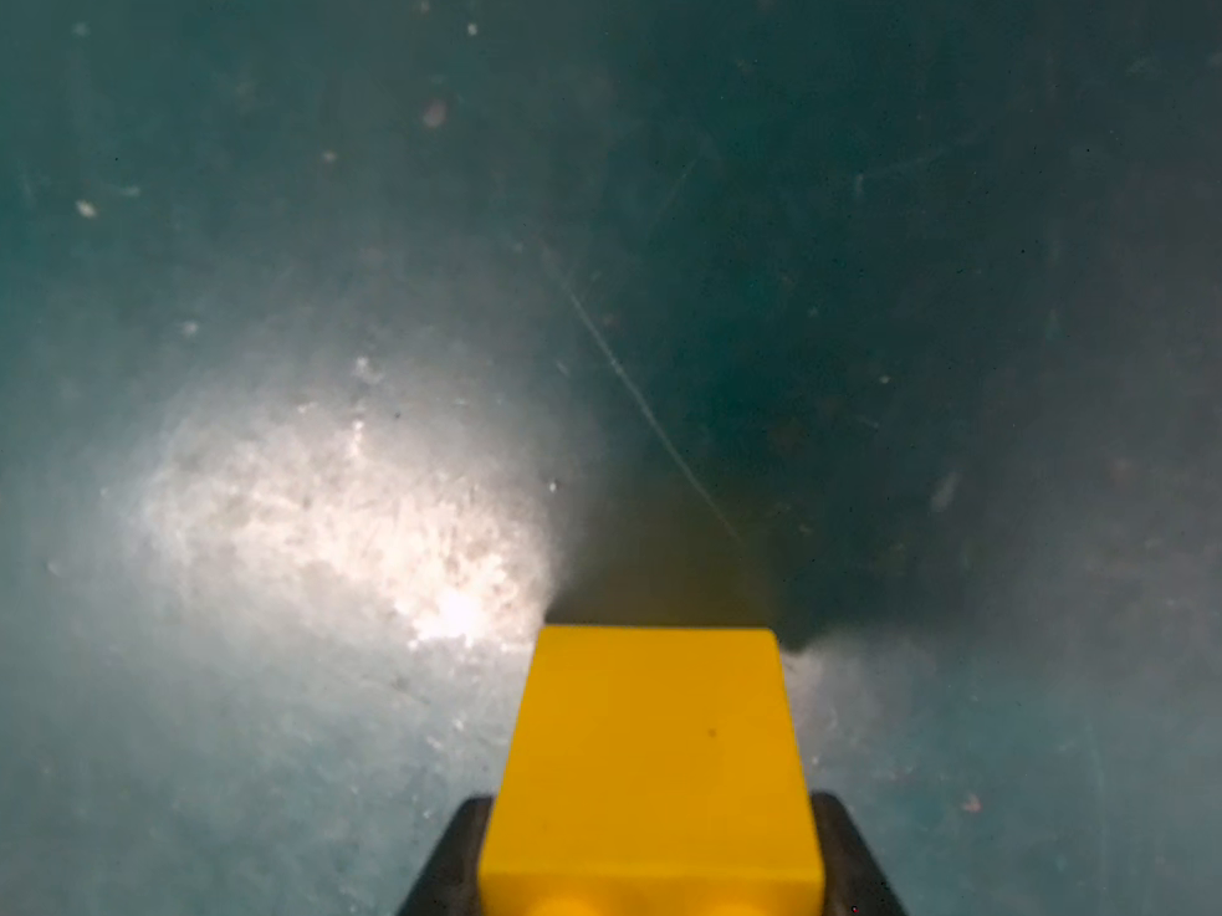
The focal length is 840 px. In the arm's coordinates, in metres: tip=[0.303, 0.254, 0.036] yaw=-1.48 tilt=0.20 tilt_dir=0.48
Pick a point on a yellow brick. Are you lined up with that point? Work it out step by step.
Yellow brick: at (653, 866)
Where the gripper would land: (625, 854)
Offset right in the image ≈ 0.004 m
Offset up in the image ≈ 0.015 m
Image right, in the arm's axes = (cos(yaw), sin(yaw)) = (cos(-1.48), sin(-1.48)) = (0.091, -0.996)
Image up, in the arm's axes = (-sin(yaw), cos(yaw)) = (0.996, 0.091)
Move = offset right · image right + offset up · image up = 0.004 · (0.091, -0.996) + 0.015 · (0.996, 0.091) = (0.015, -0.003) m
Target = tip + move = (0.303, 0.254) + (0.015, -0.003) = (0.318, 0.251) m
Length of the move = √(0.015² + (-0.003)²) = 0.015 m
Lined up (within 0.02 m)? 0.015 < 0.02, so yes
